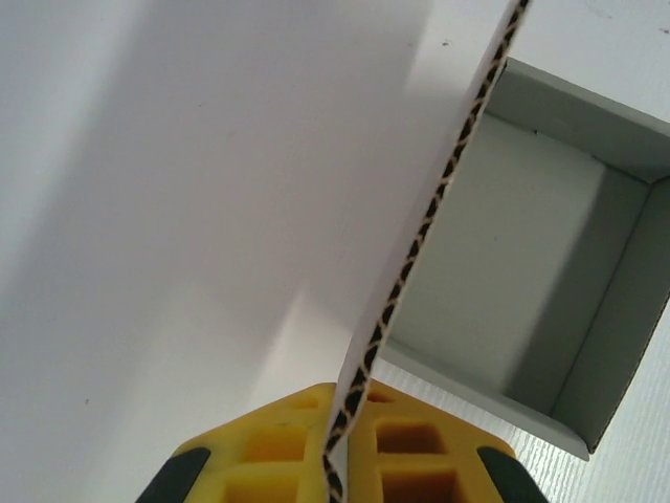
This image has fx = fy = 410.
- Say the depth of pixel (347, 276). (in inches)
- approx. 9 in
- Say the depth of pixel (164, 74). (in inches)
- approx. 9 in
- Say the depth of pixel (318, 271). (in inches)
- approx. 9 in
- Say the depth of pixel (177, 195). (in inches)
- approx. 9 in
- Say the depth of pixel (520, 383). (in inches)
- approx. 8 in
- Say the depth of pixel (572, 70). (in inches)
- approx. 9 in
